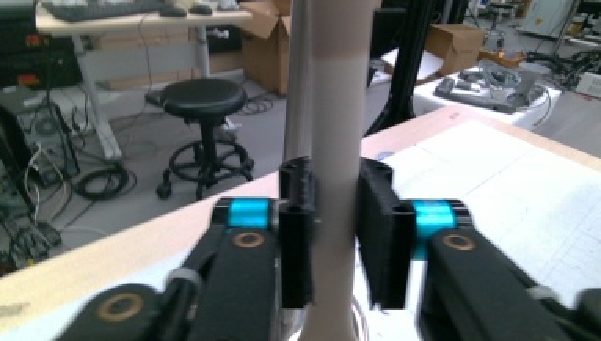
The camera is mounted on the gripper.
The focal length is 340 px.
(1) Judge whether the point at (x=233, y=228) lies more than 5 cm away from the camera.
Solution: Yes.
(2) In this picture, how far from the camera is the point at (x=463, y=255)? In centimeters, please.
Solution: About 6.6 cm.
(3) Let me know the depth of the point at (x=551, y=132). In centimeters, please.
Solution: About 216.8 cm.
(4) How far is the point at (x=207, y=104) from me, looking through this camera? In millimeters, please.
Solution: About 1182 mm.
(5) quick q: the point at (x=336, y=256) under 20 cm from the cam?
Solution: Yes.
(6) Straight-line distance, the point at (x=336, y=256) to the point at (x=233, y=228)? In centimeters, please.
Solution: About 3.3 cm.
